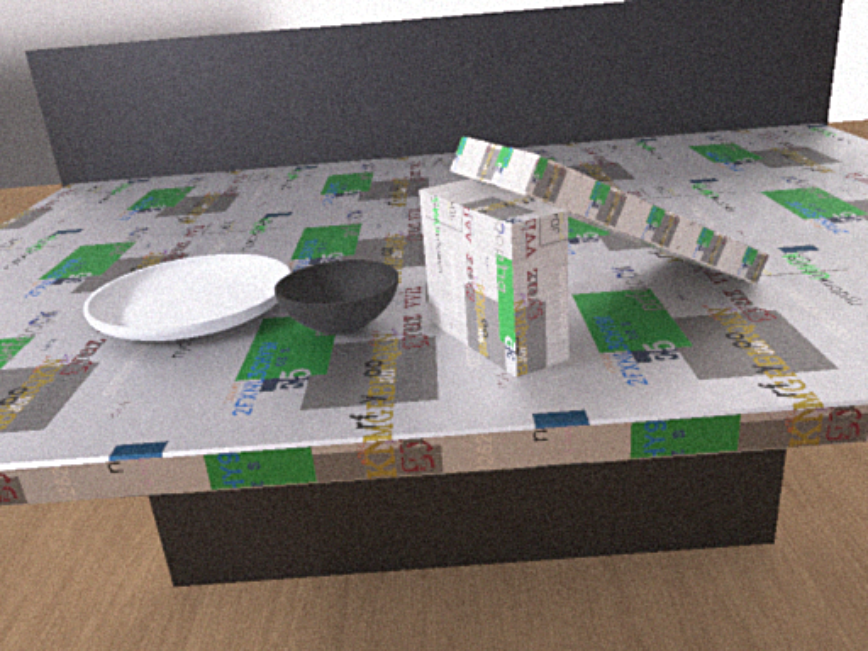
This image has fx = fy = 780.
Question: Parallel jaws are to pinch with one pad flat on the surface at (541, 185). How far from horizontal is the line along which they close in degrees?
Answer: 0

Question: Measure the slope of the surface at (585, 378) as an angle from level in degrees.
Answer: 0

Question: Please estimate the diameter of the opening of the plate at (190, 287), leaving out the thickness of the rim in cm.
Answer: 16.5

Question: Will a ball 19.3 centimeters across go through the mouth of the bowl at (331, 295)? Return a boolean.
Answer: false

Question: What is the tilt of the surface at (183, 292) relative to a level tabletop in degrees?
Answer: 1

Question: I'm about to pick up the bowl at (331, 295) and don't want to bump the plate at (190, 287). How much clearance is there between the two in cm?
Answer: 1.5

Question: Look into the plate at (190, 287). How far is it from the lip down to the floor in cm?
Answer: 1.8

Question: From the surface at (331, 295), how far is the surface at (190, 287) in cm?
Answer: 15.9

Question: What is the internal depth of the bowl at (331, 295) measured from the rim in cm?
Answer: 3.4

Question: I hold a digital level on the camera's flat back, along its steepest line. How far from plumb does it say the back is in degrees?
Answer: 24

